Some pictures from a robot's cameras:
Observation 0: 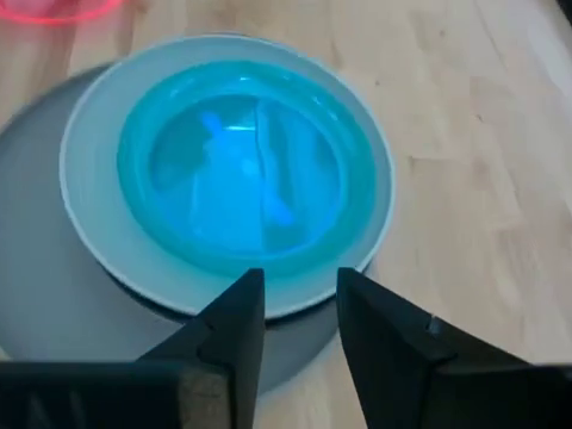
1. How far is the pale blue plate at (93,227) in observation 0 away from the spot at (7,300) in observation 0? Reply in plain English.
Best guess: 7.8 cm.
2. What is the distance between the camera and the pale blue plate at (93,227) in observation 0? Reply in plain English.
Depth: 18.5 cm.
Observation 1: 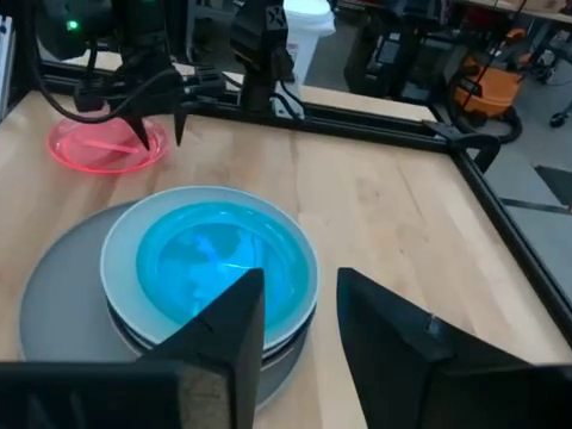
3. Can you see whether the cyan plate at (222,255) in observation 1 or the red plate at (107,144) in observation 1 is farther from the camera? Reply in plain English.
I think the red plate.
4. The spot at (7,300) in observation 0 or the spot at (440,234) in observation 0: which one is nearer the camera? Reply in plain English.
The spot at (7,300) in observation 0 sits closer.
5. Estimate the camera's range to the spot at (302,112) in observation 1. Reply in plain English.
It's about 65.1 cm away.
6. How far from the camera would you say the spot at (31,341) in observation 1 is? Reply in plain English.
The spot at (31,341) in observation 1 sits about 29.1 cm away.
